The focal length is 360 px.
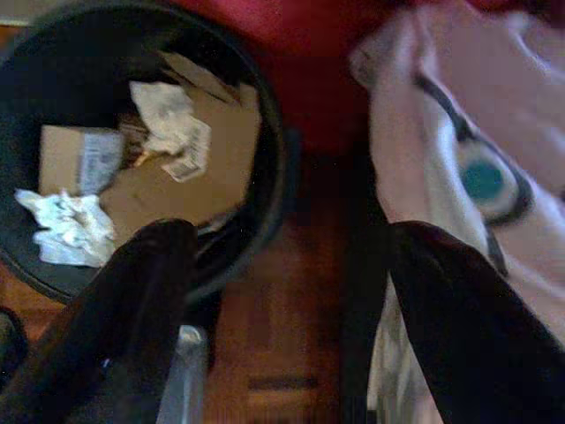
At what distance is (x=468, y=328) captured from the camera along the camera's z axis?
0.066 meters

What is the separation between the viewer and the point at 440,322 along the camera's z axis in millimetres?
74

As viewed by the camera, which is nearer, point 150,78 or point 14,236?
point 14,236

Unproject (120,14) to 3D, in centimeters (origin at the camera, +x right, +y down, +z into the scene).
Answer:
(-15.3, -19.1, 33.6)

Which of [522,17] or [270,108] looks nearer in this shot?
[522,17]

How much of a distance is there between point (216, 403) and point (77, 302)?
668 millimetres

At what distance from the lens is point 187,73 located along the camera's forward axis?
400mm

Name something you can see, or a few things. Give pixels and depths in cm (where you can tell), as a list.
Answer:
- bin [272, 150]
- pink blanket [459, 132]: 23.1 cm

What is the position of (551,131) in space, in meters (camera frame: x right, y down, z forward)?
(0.168, -0.050, 0.213)

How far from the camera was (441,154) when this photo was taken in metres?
0.236

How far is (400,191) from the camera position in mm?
263

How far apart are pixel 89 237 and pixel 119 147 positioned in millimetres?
136

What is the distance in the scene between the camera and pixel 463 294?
67 mm

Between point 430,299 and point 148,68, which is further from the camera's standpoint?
point 148,68

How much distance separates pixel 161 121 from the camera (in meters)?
0.461

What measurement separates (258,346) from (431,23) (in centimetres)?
56.7

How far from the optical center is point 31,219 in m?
0.367

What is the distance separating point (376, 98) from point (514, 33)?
0.311 ft
